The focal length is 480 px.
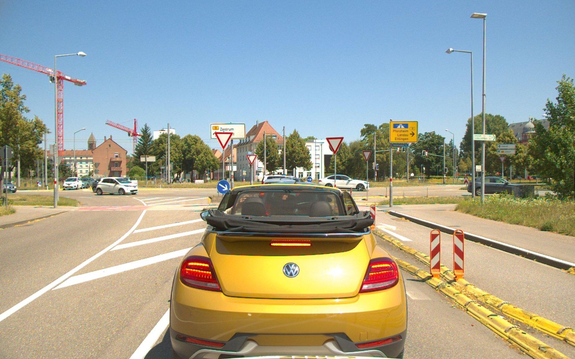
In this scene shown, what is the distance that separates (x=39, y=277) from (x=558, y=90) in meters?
23.8

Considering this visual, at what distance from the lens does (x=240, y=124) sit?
83.6 ft

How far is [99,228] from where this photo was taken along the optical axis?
15613 millimetres

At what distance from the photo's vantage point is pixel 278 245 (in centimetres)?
346

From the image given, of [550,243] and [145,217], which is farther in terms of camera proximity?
[145,217]

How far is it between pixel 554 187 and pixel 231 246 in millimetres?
24035

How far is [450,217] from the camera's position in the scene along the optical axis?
17.6 meters

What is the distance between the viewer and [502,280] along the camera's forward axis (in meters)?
7.47

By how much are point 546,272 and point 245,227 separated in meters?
6.51

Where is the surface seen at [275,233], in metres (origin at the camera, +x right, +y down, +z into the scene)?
(-0.12, 0.40, 3.55)

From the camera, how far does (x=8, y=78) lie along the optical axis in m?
35.7

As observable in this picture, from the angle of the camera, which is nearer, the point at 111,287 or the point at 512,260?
the point at 111,287

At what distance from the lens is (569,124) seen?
23.5m

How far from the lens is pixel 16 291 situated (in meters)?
6.77

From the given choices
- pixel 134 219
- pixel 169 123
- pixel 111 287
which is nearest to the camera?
pixel 111 287

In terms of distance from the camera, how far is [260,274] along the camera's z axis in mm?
3251

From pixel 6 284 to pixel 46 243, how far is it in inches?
214

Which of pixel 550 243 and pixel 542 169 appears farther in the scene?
pixel 542 169

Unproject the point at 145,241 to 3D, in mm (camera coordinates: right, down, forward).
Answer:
(-3585, 1522, 11840)

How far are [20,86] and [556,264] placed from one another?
3756 cm

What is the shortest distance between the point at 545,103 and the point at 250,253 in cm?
2468

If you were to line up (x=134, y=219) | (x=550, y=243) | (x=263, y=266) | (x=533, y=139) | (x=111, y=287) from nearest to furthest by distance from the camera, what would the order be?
(x=263, y=266) → (x=111, y=287) → (x=550, y=243) → (x=134, y=219) → (x=533, y=139)

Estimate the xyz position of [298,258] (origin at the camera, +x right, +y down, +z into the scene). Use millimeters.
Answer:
(42, 544, 3349)
